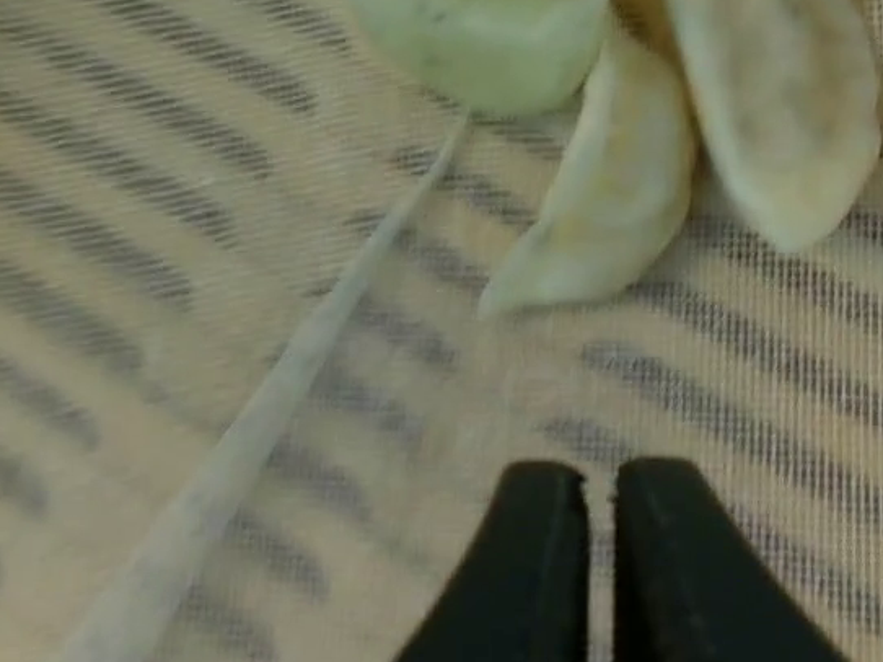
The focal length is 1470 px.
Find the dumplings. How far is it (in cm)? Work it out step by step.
Position in the image: (613, 194)
Endpoints: (560, 304), (676, 67)
Size in pixels = √((676 - 560)² + (304 - 67)²) = 264 px
Physical size ≈ 4.6 cm
Depth = focal length × physical size / size in pixels = 1470 × 4.6 / 264 = 25.6 cm
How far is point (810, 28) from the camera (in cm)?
25.1
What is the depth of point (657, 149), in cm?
24.9
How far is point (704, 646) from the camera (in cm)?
8.6
